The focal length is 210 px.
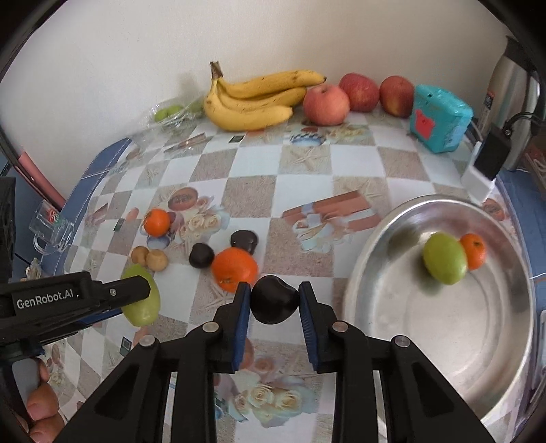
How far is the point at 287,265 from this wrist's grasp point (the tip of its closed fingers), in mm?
65

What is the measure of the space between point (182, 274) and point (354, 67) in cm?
45.9

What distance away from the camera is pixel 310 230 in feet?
0.673

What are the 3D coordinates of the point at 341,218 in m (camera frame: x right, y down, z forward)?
(0.070, -0.016, 0.204)

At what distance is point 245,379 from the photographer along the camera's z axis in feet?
0.480

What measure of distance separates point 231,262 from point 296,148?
0.604ft

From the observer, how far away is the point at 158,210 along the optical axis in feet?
0.761

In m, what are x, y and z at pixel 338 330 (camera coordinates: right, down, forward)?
(0.027, 0.039, 0.075)

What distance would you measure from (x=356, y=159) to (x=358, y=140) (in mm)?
43

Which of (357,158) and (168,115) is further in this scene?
(168,115)

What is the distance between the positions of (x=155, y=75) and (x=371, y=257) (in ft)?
1.898

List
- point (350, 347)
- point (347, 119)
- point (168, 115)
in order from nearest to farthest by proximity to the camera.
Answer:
point (350, 347) → point (347, 119) → point (168, 115)

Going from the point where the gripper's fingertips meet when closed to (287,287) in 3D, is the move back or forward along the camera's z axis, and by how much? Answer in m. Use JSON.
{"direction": "back", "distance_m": 0.018}

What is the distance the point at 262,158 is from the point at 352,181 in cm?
12.3

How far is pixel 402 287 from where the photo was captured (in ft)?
0.513

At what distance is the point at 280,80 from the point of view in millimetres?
287

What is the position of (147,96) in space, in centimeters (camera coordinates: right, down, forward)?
(-32.8, -36.4, 39.0)

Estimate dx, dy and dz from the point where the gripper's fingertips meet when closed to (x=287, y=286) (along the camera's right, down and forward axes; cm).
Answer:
(0.7, -0.8, -1.7)

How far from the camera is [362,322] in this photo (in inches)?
5.56

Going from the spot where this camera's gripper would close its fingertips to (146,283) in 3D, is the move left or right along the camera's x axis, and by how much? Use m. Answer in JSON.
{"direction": "left", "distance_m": 0.092}

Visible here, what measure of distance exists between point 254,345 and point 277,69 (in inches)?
18.10

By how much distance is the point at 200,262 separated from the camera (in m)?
0.195

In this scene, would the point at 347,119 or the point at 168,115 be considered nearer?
the point at 347,119

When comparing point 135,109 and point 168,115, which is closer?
point 168,115

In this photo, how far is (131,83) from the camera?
353 millimetres

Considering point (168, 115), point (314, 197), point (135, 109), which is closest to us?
point (314, 197)

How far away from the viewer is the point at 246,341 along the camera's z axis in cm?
16.4
